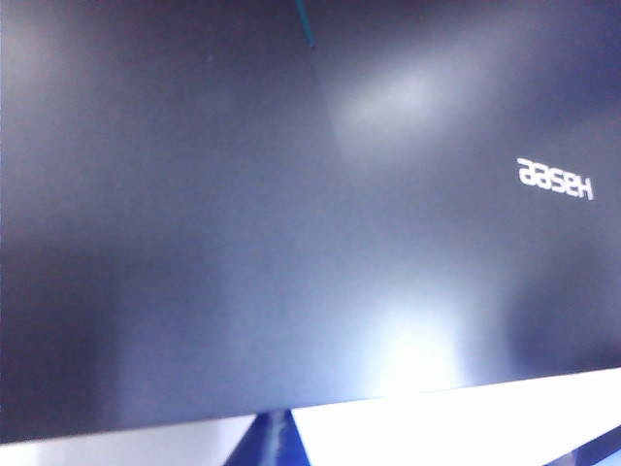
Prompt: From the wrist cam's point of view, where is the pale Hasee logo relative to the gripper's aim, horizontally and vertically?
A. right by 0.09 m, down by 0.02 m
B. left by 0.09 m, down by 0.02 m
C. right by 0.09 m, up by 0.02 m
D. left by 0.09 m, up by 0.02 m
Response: C.

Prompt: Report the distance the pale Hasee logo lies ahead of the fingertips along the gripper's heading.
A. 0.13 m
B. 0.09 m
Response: B.

